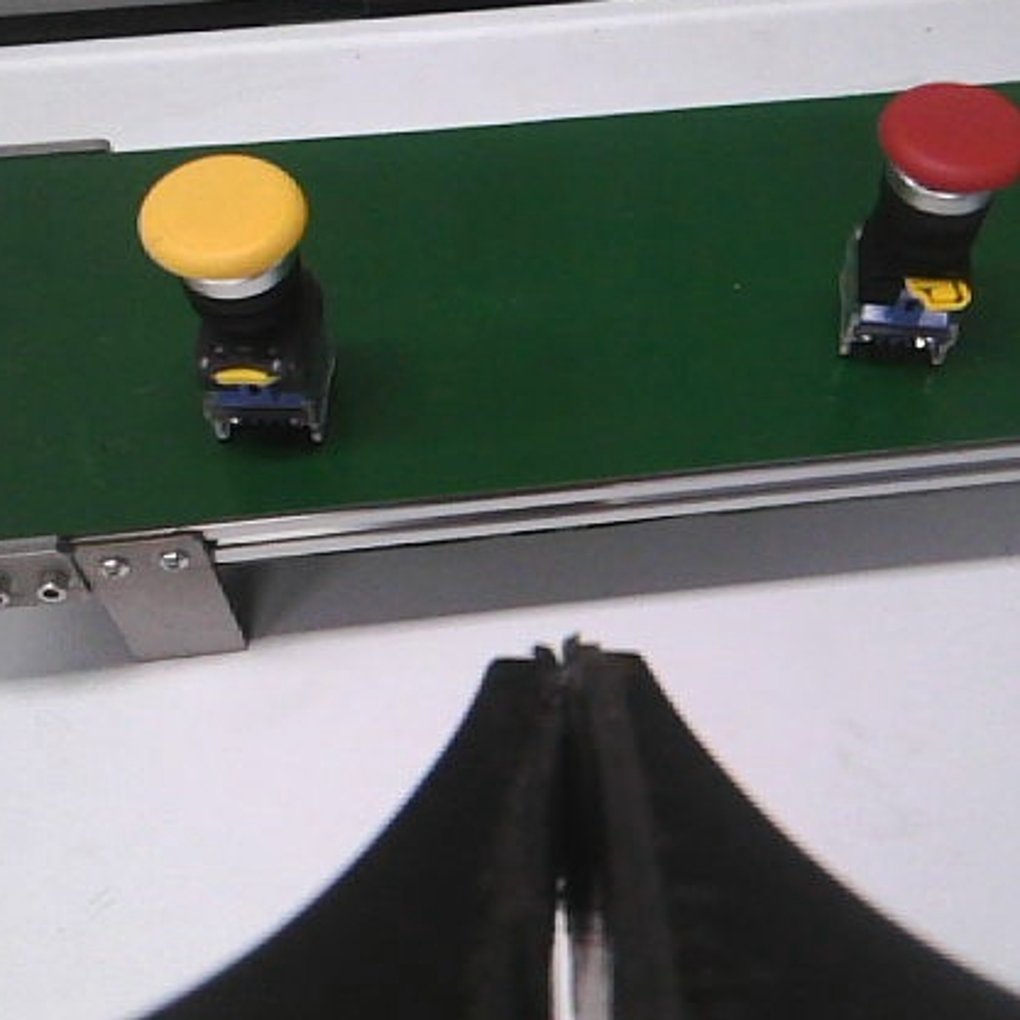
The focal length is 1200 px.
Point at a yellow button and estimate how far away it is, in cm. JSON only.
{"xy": [226, 214], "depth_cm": 28.7}
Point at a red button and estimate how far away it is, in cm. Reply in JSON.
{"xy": [955, 135], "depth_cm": 31.2}
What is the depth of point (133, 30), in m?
0.540
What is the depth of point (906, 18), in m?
0.552
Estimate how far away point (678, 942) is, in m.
0.069
